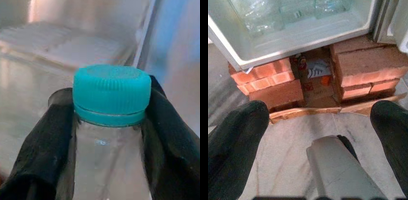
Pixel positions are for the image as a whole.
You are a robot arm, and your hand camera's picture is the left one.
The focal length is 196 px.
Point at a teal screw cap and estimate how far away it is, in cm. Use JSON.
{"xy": [110, 113], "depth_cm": 6.8}
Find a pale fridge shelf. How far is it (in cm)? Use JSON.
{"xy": [45, 44], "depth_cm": 34.1}
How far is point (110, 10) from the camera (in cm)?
49.8
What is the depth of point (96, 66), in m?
0.087
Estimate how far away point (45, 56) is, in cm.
32.4
